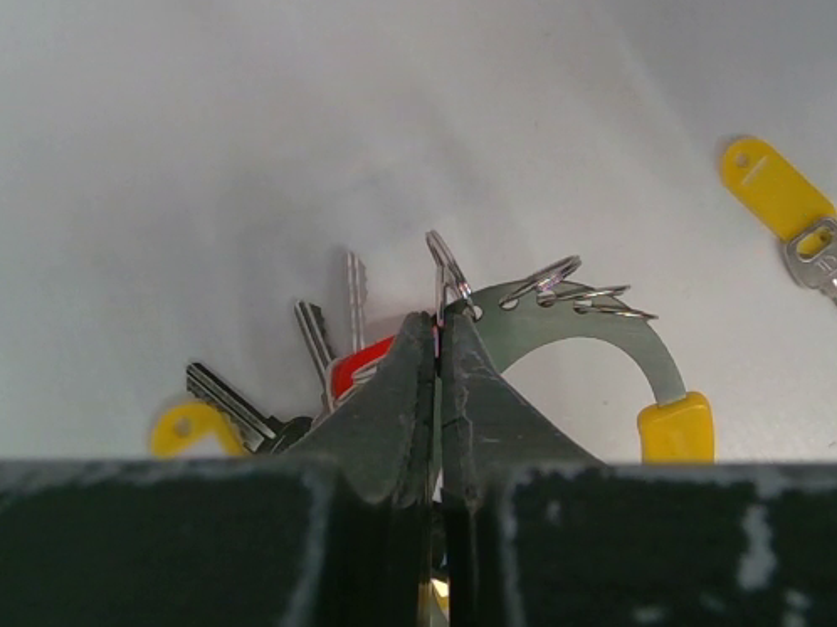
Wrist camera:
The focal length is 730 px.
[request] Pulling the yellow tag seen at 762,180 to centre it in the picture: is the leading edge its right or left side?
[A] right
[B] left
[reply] B
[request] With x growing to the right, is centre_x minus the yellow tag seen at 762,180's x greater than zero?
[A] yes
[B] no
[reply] B
